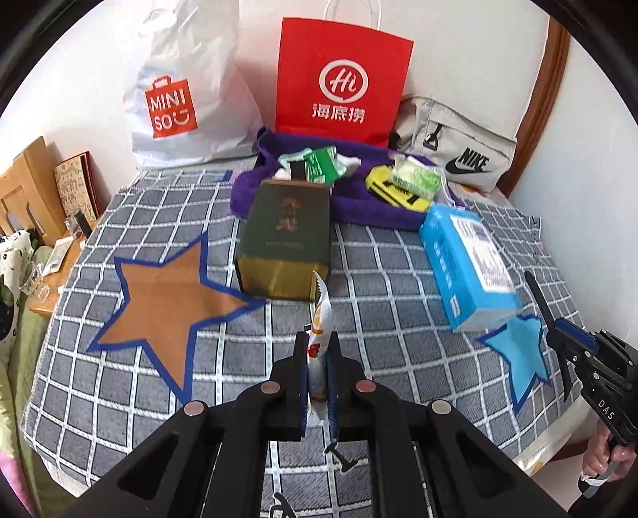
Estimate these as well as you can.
**Question:** Teleop here, how wide is the dark green box at (287, 243) so I can set the jaws? Measure in inches.
**Answer:** Approximately 3.0 in.

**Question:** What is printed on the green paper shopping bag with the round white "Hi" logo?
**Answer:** The bag is red, with white Chinese characters.

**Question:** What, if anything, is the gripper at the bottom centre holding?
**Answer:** It is holding a slim, mostly white packet upright between its jaws.

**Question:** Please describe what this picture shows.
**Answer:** A bed or table covered with a grey checked cloth with star patches holds several bags, boxes, small packets and a purple towel, with black robotic grippers in the foreground.

